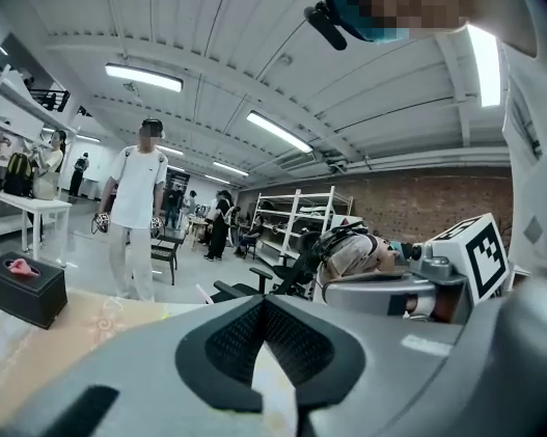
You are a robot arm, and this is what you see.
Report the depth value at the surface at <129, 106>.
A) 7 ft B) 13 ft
A
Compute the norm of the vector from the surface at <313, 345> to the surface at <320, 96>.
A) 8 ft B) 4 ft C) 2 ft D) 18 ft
A
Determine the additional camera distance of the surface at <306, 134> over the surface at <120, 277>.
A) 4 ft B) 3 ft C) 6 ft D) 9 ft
C
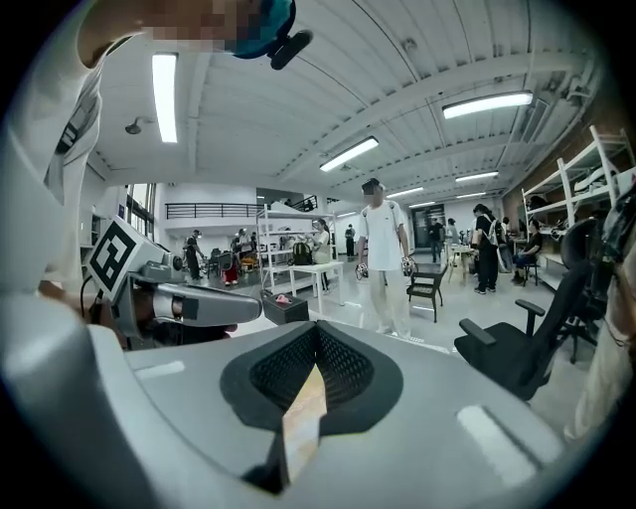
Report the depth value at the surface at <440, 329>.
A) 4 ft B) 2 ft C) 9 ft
A
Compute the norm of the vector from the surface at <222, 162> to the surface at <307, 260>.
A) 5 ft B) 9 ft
B
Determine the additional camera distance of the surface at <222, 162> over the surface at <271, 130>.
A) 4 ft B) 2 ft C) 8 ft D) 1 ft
B
